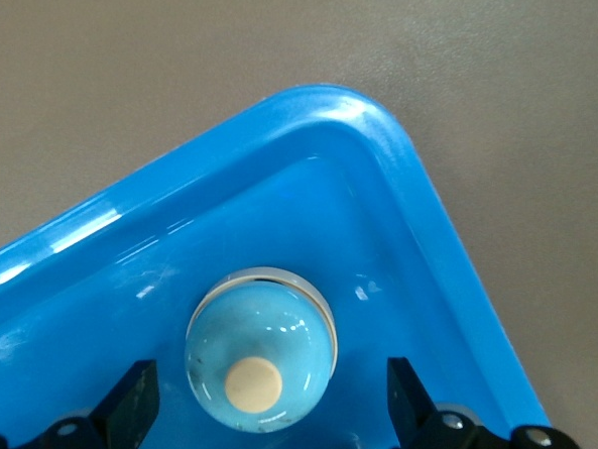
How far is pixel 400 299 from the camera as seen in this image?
0.17 metres

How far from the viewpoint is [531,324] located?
177 mm

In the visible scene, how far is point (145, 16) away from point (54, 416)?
185 millimetres

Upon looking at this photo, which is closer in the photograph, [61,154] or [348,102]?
[348,102]

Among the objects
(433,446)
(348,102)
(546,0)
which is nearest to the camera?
(433,446)

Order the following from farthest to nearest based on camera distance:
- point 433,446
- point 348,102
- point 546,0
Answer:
point 546,0 > point 348,102 > point 433,446

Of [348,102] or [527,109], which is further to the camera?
[527,109]

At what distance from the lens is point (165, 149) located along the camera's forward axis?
6.66 inches

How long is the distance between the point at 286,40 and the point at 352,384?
0.508ft

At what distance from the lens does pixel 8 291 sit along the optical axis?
0.475 ft

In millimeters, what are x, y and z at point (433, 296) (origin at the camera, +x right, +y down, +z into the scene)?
(53, 28, 154)

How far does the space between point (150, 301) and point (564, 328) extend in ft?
0.62

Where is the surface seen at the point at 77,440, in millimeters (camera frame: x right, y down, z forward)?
(-57, 55, 98)

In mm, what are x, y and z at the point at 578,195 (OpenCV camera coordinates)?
(123, -13, 171)

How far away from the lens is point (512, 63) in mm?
164

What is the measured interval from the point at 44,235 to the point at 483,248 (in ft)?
0.58

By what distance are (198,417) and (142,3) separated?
0.18 meters

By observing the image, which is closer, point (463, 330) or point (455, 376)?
point (463, 330)

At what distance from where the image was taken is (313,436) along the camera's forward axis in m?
0.18

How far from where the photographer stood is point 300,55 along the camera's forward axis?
16.5 cm

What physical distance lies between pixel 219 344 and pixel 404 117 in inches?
4.68

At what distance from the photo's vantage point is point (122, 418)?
0.390 ft

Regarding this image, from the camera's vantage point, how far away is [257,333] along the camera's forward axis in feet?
0.46
